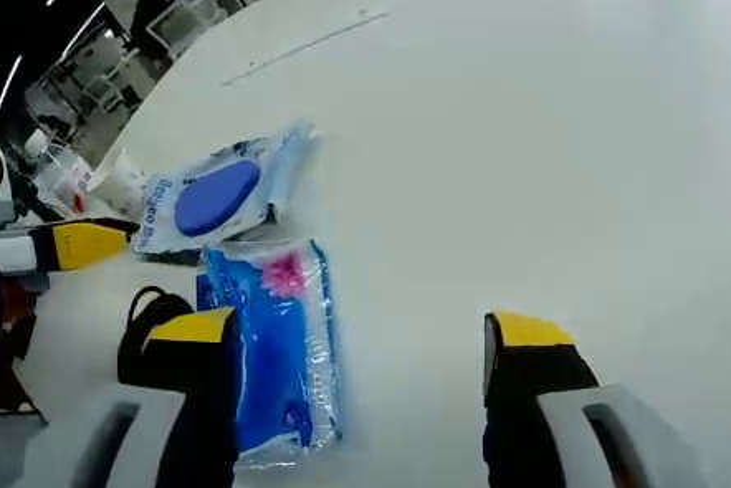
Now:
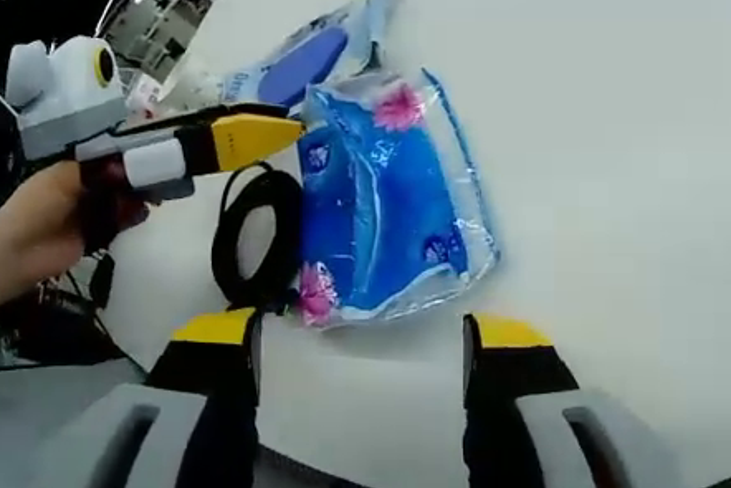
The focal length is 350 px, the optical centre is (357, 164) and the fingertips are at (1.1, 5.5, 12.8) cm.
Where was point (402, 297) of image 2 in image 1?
[259, 452]
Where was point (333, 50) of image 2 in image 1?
[243, 186]
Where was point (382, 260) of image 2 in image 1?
[247, 416]
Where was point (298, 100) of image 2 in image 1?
[203, 232]
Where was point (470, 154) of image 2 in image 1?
[336, 330]
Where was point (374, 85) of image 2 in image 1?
[264, 249]
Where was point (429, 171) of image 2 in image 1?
[301, 340]
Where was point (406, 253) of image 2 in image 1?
[270, 412]
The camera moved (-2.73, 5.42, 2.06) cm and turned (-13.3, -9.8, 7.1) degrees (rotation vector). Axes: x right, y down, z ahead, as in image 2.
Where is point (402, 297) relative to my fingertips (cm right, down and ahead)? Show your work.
Match in image 1: (259, 452)
Lens distortion: too large to triangulate
Depth ≈ 13.2 cm
Right of the camera ≈ 1.8 cm
Down from the camera ≈ 5.4 cm
Offset = (right, down, depth) - fingertips = (1.8, 5.4, 13.2) - (1.1, 5.5, 12.8) = (0.7, -0.1, 0.4) cm
If I closed now, would that point be between the fingertips? yes
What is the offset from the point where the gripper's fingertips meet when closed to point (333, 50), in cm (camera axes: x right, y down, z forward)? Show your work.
Match in image 1: (243, 186)
Lens distortion: too large to triangulate
Depth ≈ 27.6 cm
Right of the camera ≈ -2.0 cm
Down from the camera ≈ -9.3 cm
Offset = (right, down, depth) - fingertips = (-2.0, -9.3, 27.6) - (1.1, 5.5, 12.8) = (-3.1, -14.8, 14.8) cm
If I closed now, would that point be between the fingertips? no
